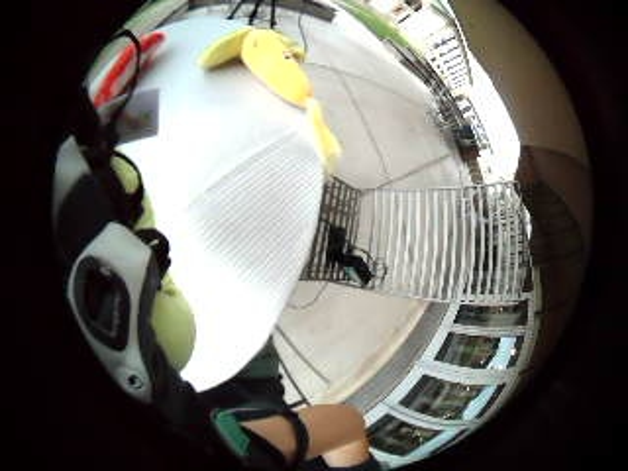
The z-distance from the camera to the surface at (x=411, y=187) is 4.6 feet.
